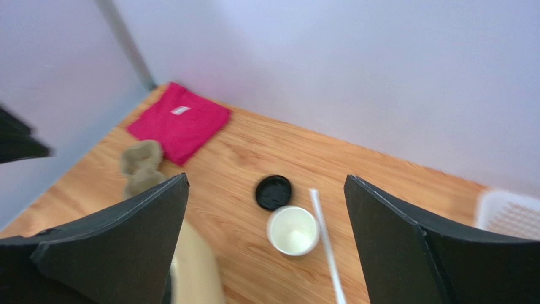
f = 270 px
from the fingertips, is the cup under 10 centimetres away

Nope

